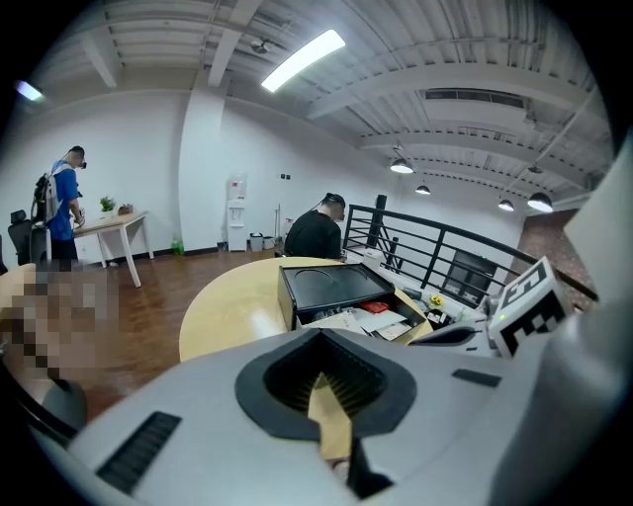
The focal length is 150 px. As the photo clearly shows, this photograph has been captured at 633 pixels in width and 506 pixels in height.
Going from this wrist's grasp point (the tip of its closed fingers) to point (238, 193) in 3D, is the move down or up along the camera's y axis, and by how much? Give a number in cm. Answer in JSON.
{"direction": "up", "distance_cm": 100.7}

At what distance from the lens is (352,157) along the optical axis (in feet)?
11.41

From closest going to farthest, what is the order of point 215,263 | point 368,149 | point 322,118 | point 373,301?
1. point 373,301
2. point 215,263
3. point 322,118
4. point 368,149

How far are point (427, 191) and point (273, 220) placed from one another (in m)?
4.82

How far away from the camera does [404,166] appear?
249.8 cm

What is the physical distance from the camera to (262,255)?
233.2cm

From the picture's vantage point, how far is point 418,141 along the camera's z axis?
7.930 ft

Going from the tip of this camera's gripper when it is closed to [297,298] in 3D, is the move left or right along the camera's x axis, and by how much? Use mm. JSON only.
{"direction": "left", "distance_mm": 47}

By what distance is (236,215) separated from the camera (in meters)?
2.12

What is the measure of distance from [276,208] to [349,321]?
9.440 feet

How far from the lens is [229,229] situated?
213.5cm

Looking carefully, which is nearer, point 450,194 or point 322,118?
point 322,118

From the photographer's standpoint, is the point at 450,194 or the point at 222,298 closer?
the point at 222,298

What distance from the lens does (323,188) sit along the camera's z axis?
3.33 m

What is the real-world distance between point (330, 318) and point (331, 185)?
3.67 metres

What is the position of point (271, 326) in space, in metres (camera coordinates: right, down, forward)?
(-0.095, 0.144, 0.271)

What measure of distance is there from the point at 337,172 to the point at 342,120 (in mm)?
1240

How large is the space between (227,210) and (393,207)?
5.89 m

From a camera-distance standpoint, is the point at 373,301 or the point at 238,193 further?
the point at 238,193

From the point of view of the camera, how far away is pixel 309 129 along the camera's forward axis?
255.2 cm

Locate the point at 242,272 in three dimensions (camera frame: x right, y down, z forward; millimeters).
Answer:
(-251, 59, 455)

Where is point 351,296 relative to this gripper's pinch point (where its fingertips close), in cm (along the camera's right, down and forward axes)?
(5.4, 3.0, 17.2)

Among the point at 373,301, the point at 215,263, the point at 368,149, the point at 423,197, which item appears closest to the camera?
the point at 373,301

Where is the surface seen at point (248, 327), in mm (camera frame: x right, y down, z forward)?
(-138, 143, 258)

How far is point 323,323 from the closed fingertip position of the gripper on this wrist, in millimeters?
139

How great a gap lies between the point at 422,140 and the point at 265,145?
3208 millimetres

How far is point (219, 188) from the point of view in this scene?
2004 millimetres
